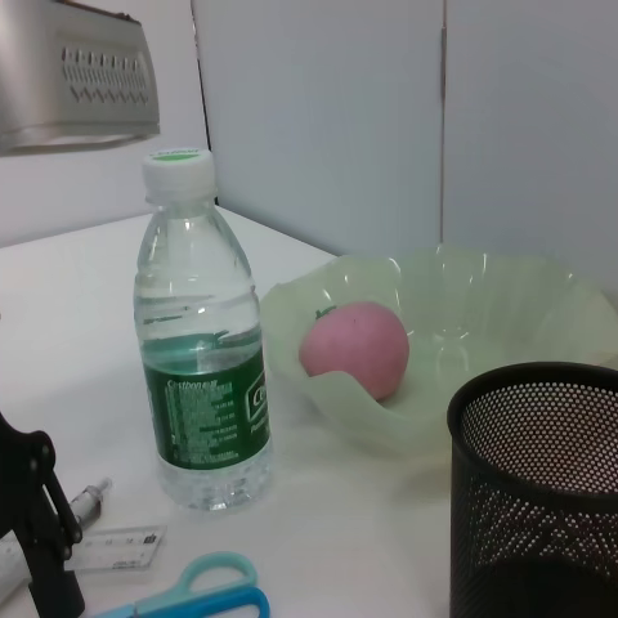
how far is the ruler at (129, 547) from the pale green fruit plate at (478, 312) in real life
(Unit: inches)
11.1 in.
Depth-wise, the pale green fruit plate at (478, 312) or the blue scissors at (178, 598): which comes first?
The blue scissors.
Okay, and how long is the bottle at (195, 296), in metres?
0.178 m.
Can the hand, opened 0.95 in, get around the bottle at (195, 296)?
No.
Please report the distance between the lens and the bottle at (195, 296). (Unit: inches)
13.9 in.
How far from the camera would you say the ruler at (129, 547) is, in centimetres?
37.6 cm.
